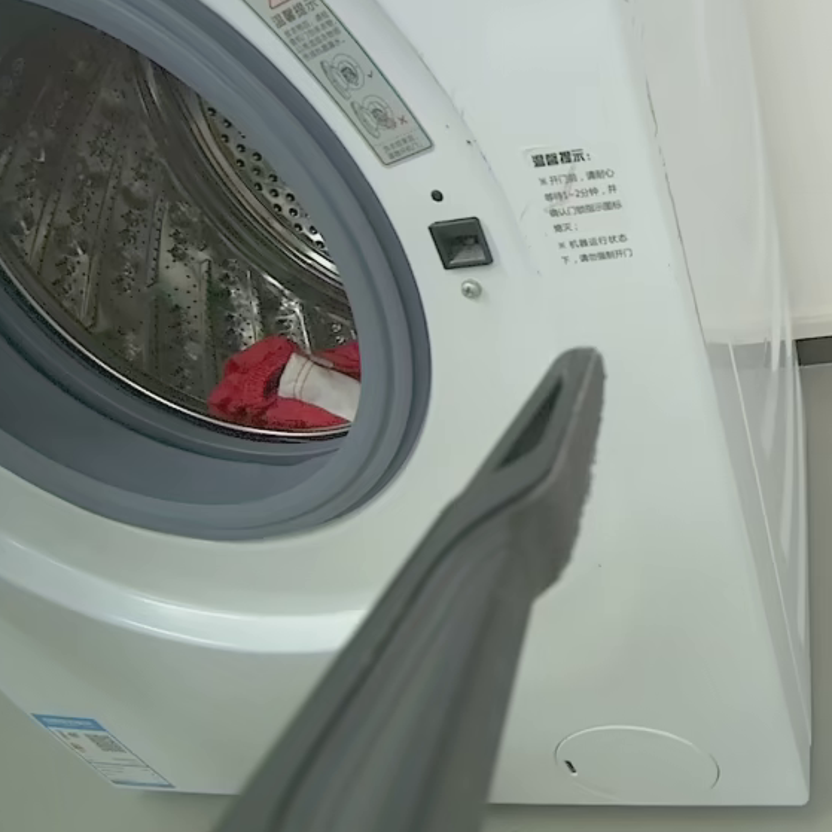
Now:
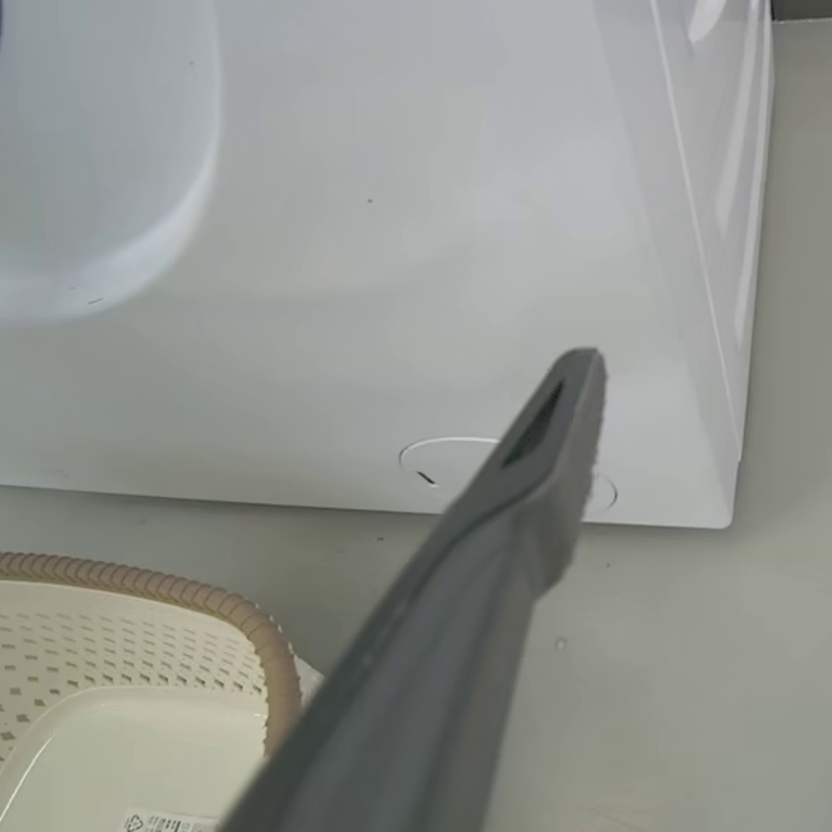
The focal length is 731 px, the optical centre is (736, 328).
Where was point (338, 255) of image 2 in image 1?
[560, 594]
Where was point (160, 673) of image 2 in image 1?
out of view
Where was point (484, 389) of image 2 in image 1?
[631, 683]
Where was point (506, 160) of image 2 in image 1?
[676, 536]
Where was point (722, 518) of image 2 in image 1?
[802, 795]
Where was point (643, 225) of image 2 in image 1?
[749, 566]
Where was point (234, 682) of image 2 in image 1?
out of view
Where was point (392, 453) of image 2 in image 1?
[546, 743]
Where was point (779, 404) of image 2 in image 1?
out of view
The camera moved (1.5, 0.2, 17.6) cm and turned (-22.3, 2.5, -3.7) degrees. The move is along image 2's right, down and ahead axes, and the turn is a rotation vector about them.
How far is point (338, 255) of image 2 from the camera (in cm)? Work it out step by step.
Same point in image 1: (560, 594)
Lens distortion: small
Corrected for the turn = (560, 594) rotated by (22.3, -2.5, 3.7) degrees = (530, 288)
Shift in x = 530 - 338 = 192 px
Pixels from centre = 530 - 736 = -206 px
Depth = (focal length × move right - pixels from centre × move ahead) / shift = (731 × 1.5 - (-206) × 17.6) / 192 = (1096.5 - (-3625.6)) / 192 = 4722.1 / 192 = 24.6 cm
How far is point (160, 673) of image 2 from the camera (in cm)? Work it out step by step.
Same point in image 1: out of view, so can't triangulate
Estimated depth ≈ 39.5 cm
